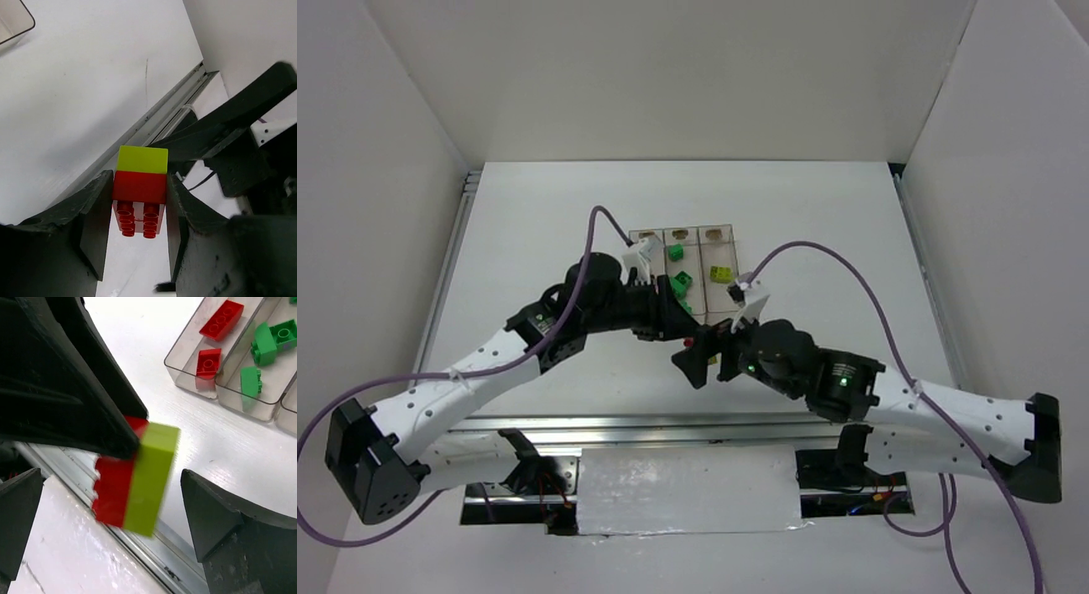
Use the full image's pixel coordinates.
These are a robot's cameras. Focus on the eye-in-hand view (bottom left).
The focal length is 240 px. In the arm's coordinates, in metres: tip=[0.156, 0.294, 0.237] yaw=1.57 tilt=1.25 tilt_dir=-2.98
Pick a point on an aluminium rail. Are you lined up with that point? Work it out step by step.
Aluminium rail: at (176, 557)
Spot straight below the gripper: (110, 474)
Error right in the picture ≈ -0.024 m (measured parallel to the ground, though from here the point appears right of the landing spot)
Error up in the picture ≈ -0.066 m
Picture right, in the arm's axes = (cos(yaw), sin(yaw)) = (cos(1.57), sin(1.57)) = (0.001, 1.000)
Picture up, in the arm's axes = (-sin(yaw), cos(yaw)) = (-1.000, 0.001)
Move = error right × picture right + error up × picture up = -0.024 × (0.001, 1.000) + (-0.066) × (-1.000, 0.001) = (0.066, -0.024) m
New position = tip + move = (0.156, 0.294) + (0.066, -0.024) = (0.222, 0.270) m
Distance to move = √(0.066² + (-0.024)²) = 0.070 m
Lined up (within 0.02 m)? 0.070 ≥ 0.02, so no
